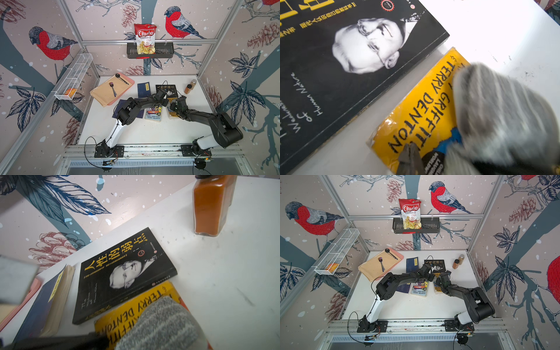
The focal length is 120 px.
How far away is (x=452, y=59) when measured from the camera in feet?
0.412

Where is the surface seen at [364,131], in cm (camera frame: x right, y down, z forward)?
(-4.9, 3.6, 10.2)

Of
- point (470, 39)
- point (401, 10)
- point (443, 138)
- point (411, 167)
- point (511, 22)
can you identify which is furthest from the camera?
point (511, 22)

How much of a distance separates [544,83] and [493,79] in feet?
0.493

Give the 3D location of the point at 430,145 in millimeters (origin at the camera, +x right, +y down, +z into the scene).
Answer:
(8, 42, 97)

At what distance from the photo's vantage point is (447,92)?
112 millimetres

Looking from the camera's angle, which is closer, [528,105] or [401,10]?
[528,105]

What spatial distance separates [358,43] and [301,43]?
1.72 inches

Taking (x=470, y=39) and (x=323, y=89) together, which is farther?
(x=470, y=39)

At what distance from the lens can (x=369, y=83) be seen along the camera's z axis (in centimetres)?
10.0

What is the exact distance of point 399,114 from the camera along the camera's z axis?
0.311 feet

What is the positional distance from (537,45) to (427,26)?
0.646 feet

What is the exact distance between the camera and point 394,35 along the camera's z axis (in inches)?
4.74

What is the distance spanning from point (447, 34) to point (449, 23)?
0.105 feet

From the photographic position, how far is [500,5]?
0.209m

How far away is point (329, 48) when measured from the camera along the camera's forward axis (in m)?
0.095

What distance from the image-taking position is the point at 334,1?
105 mm

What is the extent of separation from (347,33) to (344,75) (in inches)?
1.55

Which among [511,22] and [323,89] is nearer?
[323,89]

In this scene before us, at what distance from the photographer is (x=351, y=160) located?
0.094 m

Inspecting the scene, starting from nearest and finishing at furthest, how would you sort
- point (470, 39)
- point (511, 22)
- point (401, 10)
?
1. point (401, 10)
2. point (470, 39)
3. point (511, 22)

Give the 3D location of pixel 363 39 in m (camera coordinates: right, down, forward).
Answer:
(-0.054, -0.043, 0.108)

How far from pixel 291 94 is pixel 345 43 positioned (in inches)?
2.16
